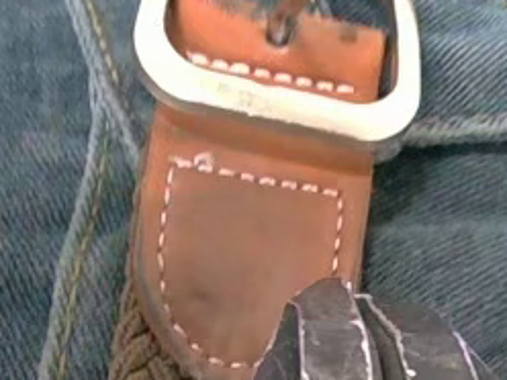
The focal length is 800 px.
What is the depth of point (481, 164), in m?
0.126
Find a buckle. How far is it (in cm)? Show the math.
Pixel: (178, 84)
Endpoints: (139, 6), (419, 66)
Apparent size = sqrt((419 - 139)^2 + (66 - 6)^2) = 286 px
Actual size: about 4.1 cm
Distance from the camera = focal length * actual size / apparent size = 800 * 4.1 / 286 = 11.5 cm
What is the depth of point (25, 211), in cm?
11.4
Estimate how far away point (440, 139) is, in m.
0.124
